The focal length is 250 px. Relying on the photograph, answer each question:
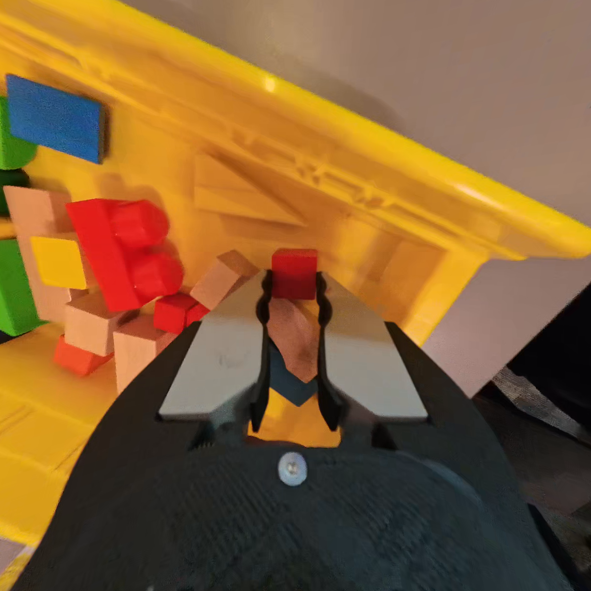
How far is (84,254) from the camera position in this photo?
0.148 metres

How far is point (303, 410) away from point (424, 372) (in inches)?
5.80

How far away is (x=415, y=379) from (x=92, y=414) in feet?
0.698

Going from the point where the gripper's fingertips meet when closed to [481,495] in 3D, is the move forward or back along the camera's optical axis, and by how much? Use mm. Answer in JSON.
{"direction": "back", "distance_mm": 103}

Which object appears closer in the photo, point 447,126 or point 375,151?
point 375,151

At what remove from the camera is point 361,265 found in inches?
6.23

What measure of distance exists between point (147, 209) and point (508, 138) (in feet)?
0.664

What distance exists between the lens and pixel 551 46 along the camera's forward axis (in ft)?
0.385

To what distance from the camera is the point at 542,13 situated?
114 mm

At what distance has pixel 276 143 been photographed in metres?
0.075

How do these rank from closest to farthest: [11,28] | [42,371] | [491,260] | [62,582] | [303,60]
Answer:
[62,582] < [11,28] < [303,60] < [491,260] < [42,371]

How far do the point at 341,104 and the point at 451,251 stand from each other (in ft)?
0.323

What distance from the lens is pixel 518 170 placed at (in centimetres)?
13.5

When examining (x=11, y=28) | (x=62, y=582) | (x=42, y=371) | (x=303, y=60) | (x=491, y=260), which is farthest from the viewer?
(x=42, y=371)

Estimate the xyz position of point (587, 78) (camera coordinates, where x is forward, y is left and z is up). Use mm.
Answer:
(120, -141, 105)

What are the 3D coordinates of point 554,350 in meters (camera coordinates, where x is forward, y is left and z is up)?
(0.286, -0.299, -0.064)

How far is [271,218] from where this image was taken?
0.426ft

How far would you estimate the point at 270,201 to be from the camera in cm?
12.6

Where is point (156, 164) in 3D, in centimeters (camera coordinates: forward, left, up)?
(15.2, 8.5, 8.0)

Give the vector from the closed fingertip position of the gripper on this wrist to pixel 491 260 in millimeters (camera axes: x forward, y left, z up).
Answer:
(-1, -120, 7)

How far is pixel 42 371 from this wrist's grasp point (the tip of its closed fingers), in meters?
0.201

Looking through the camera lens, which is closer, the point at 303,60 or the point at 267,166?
the point at 267,166

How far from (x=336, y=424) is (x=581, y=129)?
0.618ft

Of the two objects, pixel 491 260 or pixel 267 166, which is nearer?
pixel 267 166

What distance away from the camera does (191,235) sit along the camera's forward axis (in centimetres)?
16.4

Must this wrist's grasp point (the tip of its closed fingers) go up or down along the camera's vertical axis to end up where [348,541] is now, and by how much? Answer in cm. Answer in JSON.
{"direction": "down", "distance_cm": 5.5}
